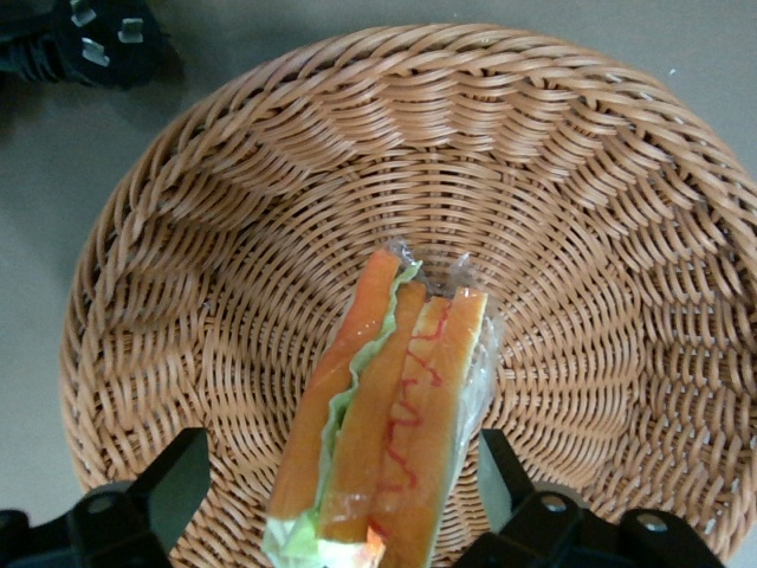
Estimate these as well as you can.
- Where is the basket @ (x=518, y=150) left-right relative to the gripper fingers, and how far?
- 6.9 cm right
- In this camera frame, is the basket above or below where the gripper is pointing, i.e. should it move up or down?
- up
- Checking: how far is the basket from my camera right now?
- around 19.0 cm
